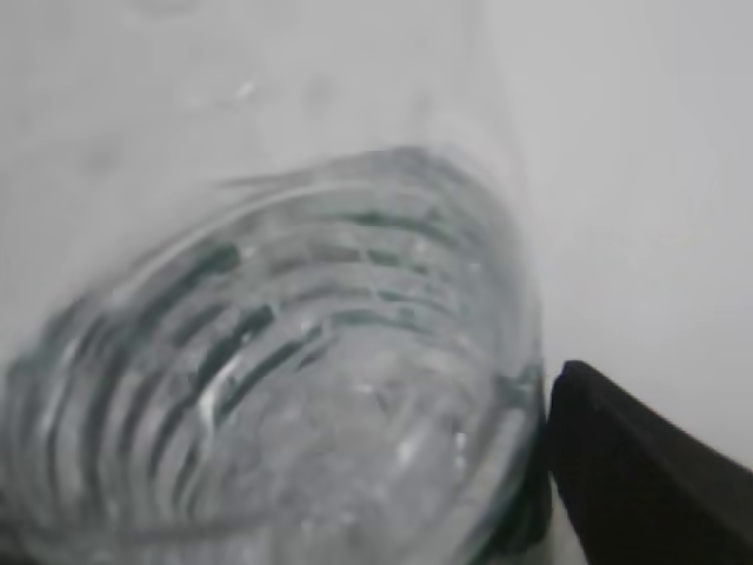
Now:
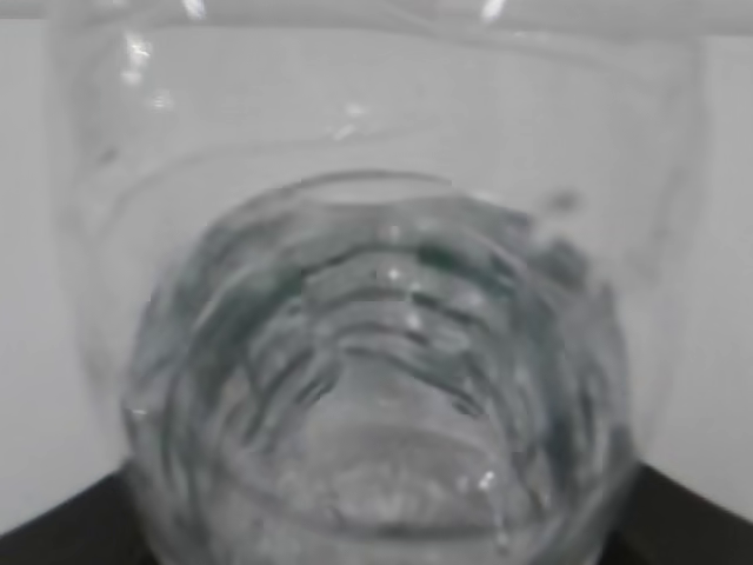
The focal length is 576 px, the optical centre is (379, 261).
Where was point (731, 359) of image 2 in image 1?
out of view
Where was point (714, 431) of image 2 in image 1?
out of view
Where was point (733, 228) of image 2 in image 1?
out of view
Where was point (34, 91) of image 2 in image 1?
out of view
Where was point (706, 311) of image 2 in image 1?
out of view
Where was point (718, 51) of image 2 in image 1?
out of view
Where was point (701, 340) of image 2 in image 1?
out of view
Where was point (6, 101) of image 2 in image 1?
out of view
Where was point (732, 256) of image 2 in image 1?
out of view
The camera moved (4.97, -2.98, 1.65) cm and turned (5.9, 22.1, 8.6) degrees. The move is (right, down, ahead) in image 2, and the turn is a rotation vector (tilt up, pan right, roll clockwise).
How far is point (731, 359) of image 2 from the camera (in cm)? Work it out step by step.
Match in image 1: out of view, so can't triangulate
Depth ≈ 17.9 cm
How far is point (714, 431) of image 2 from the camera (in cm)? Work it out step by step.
Match in image 1: out of view, so can't triangulate
Depth ≈ 16.1 cm
